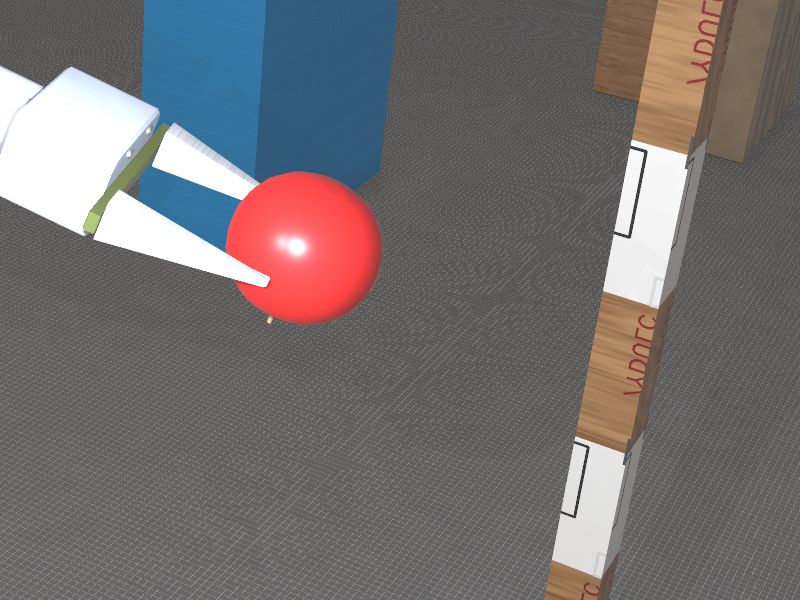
how much deeper in the frame is the surface at (628, 30) than the surface at (146, 198)
[centimetres]
=> 79 centimeters more distance.
how much deeper in the frame is the surface at (303, 115) than the surface at (47, 128)
[centimetres]
=> 202 centimeters more distance.
how much deeper in the frame is the surface at (51, 234) than the surface at (43, 118)
[centimetres]
=> 203 centimeters more distance.
Estimate how far from the lens the surface at (407, 132) is. [centimetres]
=> 333 centimeters.
